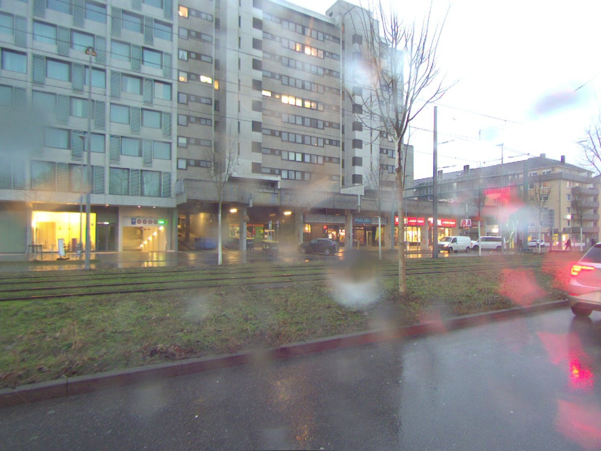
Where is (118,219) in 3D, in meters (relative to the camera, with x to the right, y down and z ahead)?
(-17.54, -0.54, 35.36)

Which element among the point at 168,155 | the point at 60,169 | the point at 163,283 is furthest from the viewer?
the point at 168,155

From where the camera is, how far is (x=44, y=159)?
30860mm

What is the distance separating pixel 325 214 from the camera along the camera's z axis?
46.3 metres

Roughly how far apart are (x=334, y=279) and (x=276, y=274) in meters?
2.10

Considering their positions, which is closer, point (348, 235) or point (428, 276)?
point (428, 276)

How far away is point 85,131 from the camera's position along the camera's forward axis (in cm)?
1447

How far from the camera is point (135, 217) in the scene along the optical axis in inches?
1428

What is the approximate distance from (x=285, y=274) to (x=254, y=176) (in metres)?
36.4

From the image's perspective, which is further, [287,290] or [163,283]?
[163,283]

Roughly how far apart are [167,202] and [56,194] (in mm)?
9015

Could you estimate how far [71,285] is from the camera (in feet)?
29.2

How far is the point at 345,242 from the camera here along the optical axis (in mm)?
48034

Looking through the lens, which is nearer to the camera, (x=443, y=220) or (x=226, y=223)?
(x=226, y=223)

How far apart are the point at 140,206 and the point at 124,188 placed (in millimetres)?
2943

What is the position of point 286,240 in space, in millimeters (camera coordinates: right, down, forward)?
(-1962, 1902, 49348)

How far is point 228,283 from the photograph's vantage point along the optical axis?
29.6 ft

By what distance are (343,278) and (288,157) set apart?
156ft

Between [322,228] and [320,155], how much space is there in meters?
13.6

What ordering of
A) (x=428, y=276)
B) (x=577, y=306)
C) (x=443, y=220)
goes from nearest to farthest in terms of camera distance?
1. (x=577, y=306)
2. (x=428, y=276)
3. (x=443, y=220)

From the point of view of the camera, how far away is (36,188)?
30.1m

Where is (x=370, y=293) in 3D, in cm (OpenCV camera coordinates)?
(149, 140, 796)

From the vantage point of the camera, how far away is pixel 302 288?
8.68 meters
